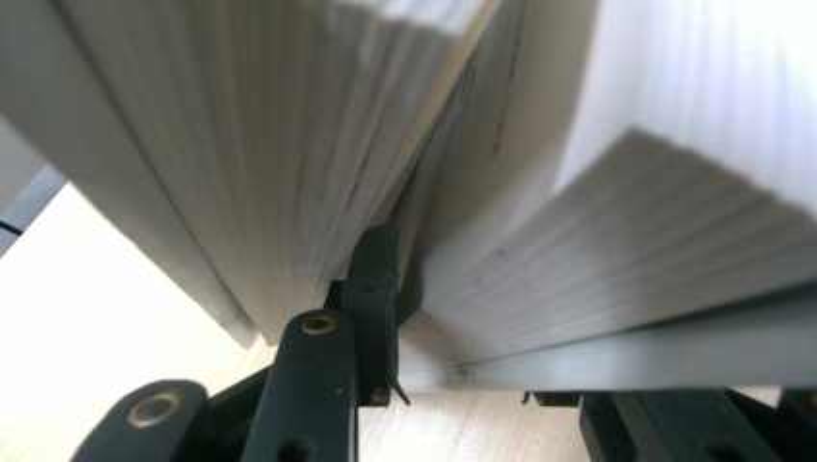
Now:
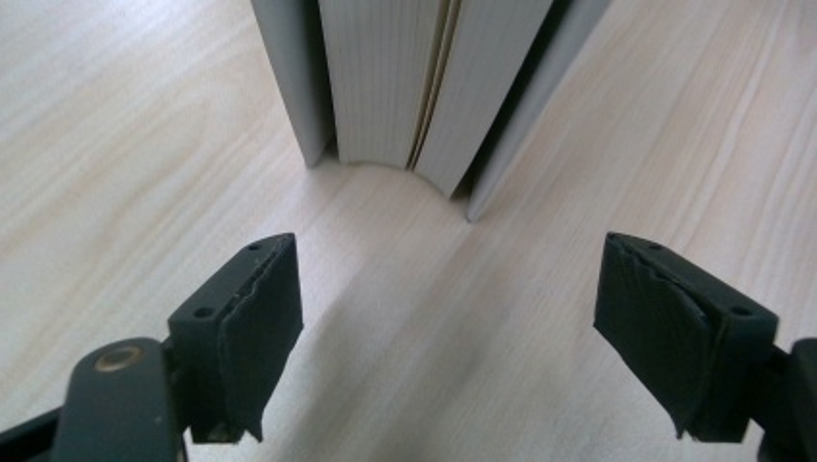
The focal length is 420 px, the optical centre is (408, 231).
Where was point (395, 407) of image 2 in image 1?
out of view
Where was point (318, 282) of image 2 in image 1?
out of view
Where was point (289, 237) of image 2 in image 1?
on the gripper
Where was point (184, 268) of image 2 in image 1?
out of view
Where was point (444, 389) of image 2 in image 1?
out of view
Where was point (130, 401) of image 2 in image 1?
on the gripper
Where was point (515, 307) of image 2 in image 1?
out of view
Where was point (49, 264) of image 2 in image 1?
out of view
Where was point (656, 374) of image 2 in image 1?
on the gripper
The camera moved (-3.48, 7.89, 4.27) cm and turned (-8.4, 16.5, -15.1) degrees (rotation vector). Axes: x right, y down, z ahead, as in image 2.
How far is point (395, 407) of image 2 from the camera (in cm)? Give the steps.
Match in image 1: out of view, so can't triangulate
Depth: about 12.6 cm
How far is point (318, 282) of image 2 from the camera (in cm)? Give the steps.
Match in image 1: out of view, so can't triangulate
Depth: about 13.7 cm
